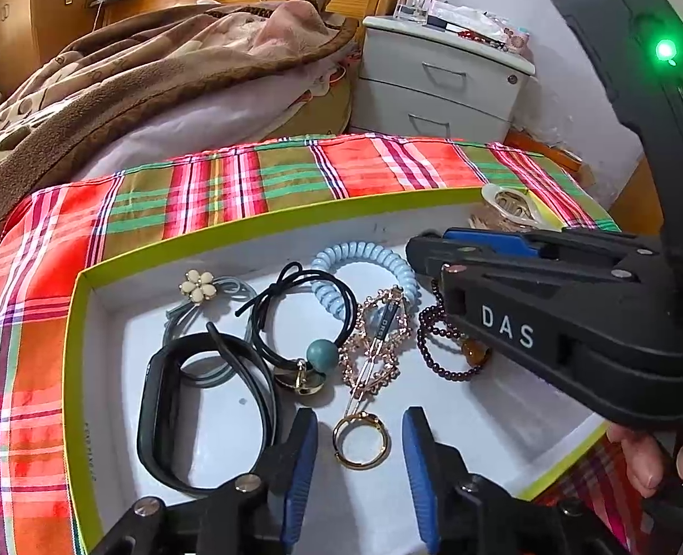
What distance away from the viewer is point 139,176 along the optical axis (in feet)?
0.728

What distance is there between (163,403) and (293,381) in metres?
0.052

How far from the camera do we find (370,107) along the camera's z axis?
78.8 centimetres

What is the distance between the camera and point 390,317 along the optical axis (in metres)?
0.142

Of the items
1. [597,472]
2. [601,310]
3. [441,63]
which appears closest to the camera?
[601,310]

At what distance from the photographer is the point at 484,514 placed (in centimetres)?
5.8

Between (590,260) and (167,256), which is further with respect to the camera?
(167,256)

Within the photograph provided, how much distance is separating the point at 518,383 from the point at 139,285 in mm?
189

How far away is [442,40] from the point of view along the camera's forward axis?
2.001 ft

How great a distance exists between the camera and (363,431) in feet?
0.405

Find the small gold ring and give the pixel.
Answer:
(361, 441)

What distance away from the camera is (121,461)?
102 mm

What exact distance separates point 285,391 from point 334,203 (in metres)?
0.092

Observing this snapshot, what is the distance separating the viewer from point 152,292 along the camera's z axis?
14.9 cm

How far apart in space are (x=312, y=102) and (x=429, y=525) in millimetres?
763

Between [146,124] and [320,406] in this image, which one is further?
[146,124]

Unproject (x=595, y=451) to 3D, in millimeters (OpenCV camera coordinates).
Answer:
(131, 84, 122)

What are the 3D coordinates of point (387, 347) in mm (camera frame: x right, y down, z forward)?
(20, 30, 142)
